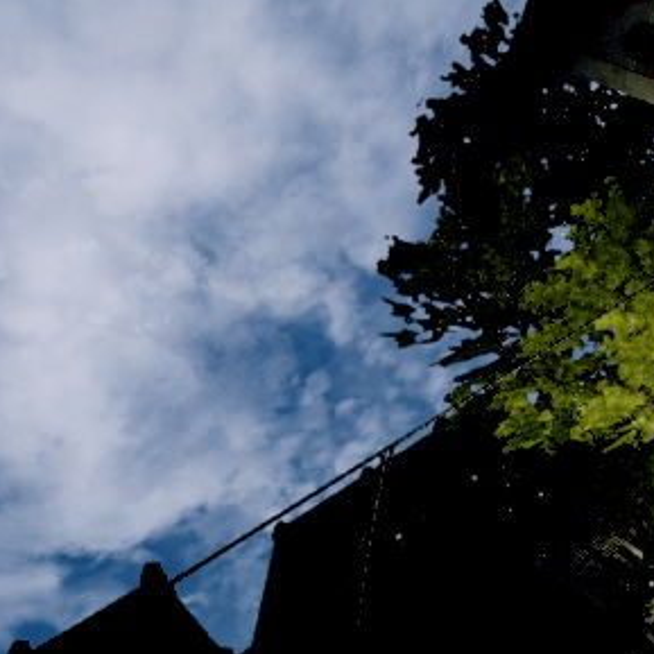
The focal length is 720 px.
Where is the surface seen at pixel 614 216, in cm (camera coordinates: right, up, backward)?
(428, 160, -1180)

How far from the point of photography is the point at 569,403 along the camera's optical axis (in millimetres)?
11903

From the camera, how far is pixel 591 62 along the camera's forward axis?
39.2 ft

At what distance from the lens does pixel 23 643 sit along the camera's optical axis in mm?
20966

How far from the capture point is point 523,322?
1533 cm

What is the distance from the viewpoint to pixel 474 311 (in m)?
14.0

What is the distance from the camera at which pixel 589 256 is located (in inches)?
465

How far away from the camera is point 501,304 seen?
502 inches

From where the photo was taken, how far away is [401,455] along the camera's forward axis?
32027mm

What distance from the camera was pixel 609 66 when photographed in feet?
38.7

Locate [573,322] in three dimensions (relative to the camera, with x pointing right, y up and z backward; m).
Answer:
(3.73, -0.01, -11.80)
